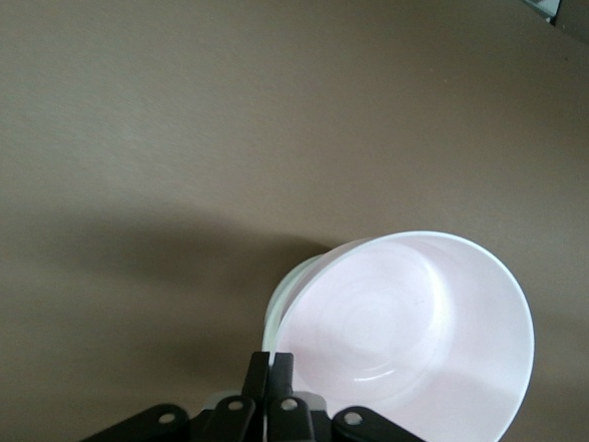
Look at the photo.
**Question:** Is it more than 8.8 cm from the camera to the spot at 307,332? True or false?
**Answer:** True

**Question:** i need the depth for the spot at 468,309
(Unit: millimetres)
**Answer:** 201 mm

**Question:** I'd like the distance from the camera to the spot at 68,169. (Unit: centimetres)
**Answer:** 21.6 cm

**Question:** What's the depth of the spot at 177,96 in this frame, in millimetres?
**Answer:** 229 mm

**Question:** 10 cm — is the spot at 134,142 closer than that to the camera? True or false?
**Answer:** False

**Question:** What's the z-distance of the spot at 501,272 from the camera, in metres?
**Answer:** 0.169 m

